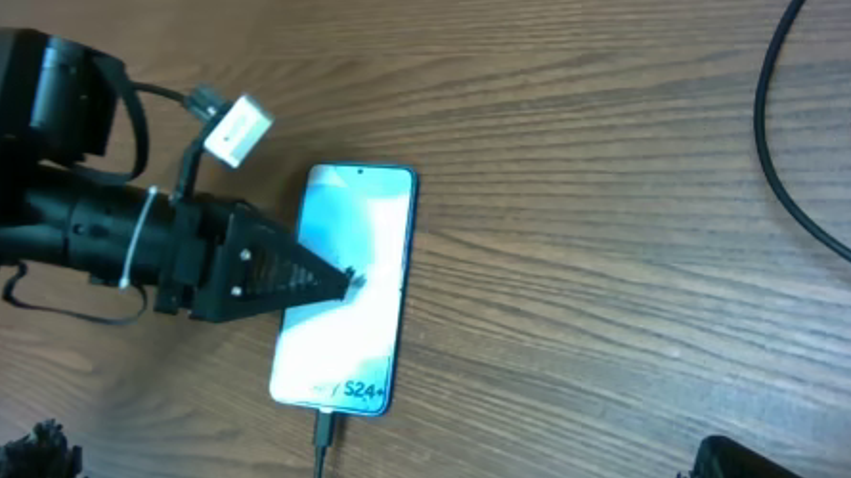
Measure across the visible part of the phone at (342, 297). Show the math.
Actual size ≈ 16.4 cm
Opposite edges: (328, 410), (360, 162)
Size in pixels = √((360 - 328)² + (410 - 162)²) = 250 px
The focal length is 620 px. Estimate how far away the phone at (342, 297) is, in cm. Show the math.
Depth = focal length × actual size / size in pixels = 620 × 16.4 / 250 = 40.7 cm
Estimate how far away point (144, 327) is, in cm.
51.4
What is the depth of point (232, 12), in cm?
56.8
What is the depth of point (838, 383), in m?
0.27
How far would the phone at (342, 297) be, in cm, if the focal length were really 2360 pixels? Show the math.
Depth = focal length × actual size / size in pixels = 2360 × 16.4 / 250 = 154.8 cm
